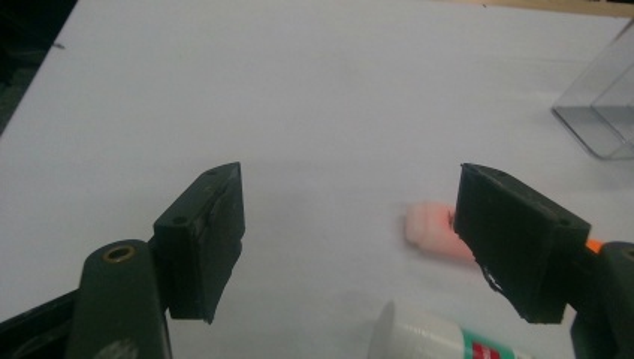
Prompt: Check: the spot at x=257, y=175 nearer than 11 cm to camera? Answer yes or no.
Response: No

Prompt: Check: the spot at x=543, y=264 nearer than 10 cm to camera? Answer yes or no.
Response: Yes

Prompt: Check: the spot at x=489, y=89 nearer than 10 cm to camera? Answer yes or no.
Response: No

Prompt: Check: the spot at x=259, y=316 nearer than 30 cm to camera? Answer yes or no.
Response: Yes

Prompt: Check: the spot at x=446, y=237 nearer than 8 cm to camera? Answer yes or no.
Response: No

Prompt: Check: the spot at x=225, y=311 nearer than 30 cm to camera? Answer yes or no.
Response: Yes

Prompt: In this photo, does the spot at x=579, y=93 lie less than 14 cm from the point the shot was taken from? Answer yes or no.
Response: No

